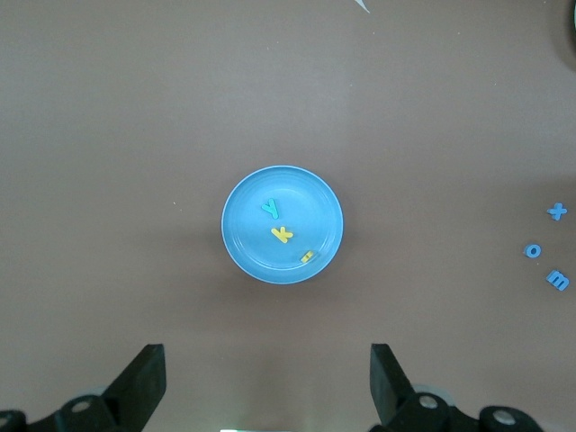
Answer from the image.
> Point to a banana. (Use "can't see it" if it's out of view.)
can't see it
